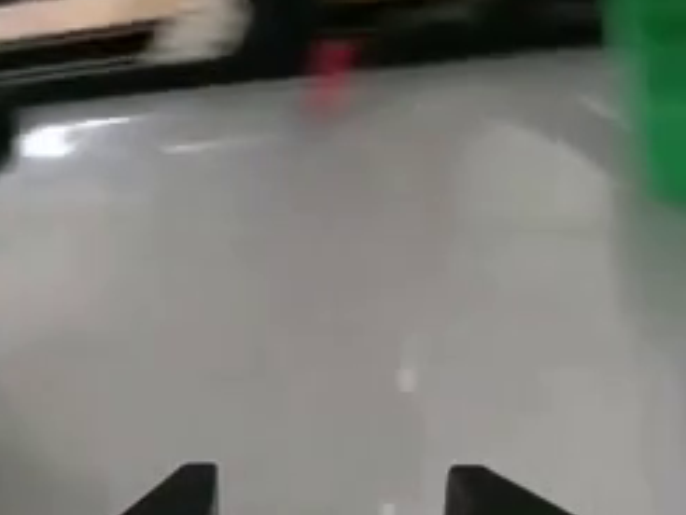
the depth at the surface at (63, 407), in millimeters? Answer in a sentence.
The camera is separated from the surface at (63, 407) by 395 millimeters.

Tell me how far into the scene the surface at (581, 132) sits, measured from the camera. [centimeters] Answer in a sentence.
From where the picture was taken, the surface at (581, 132) is about 47.8 centimeters away.

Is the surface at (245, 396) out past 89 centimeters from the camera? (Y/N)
N

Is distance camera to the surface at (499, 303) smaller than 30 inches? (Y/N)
Y

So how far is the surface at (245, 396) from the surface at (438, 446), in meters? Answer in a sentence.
A straight line from the surface at (245, 396) to the surface at (438, 446) would be 0.087 meters long.

